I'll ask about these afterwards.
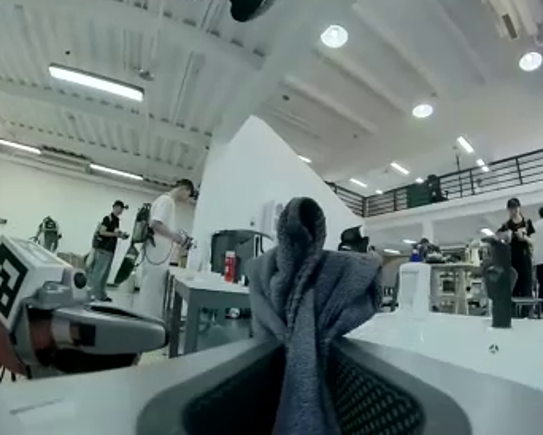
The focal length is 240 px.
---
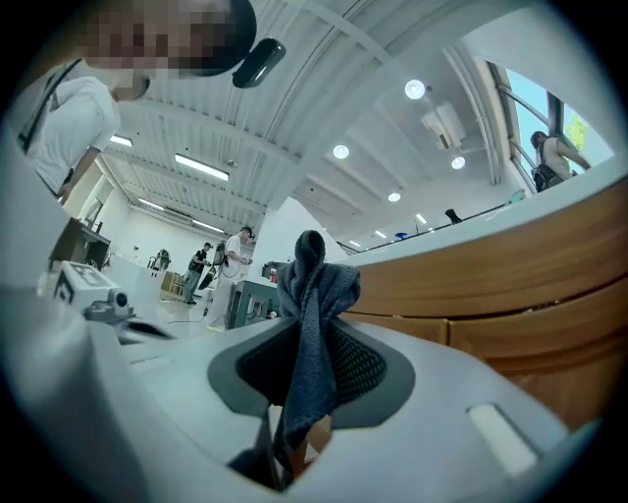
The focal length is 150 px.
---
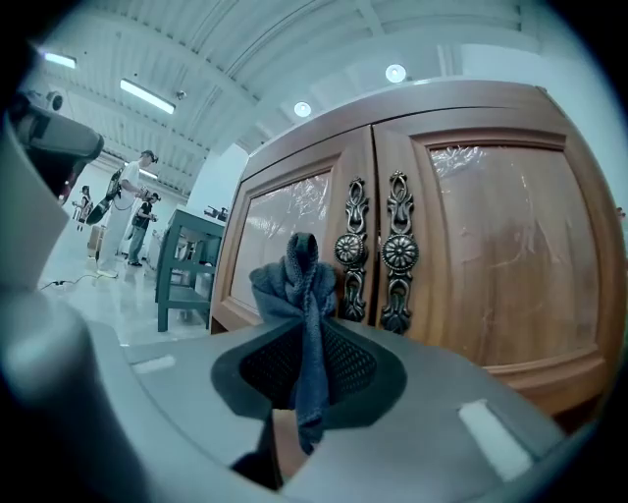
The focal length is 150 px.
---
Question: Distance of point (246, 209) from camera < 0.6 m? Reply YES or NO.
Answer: YES

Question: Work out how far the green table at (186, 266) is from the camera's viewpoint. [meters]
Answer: 0.75 m

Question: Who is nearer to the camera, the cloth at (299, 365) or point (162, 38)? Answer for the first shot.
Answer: The cloth at (299, 365)

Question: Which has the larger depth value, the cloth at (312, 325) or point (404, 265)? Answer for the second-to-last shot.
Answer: Point (404, 265)

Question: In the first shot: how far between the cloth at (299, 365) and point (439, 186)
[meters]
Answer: 7.35 m

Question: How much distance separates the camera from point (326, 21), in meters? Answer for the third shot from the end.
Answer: 1.49 m

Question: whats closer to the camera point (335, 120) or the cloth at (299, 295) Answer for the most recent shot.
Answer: The cloth at (299, 295)

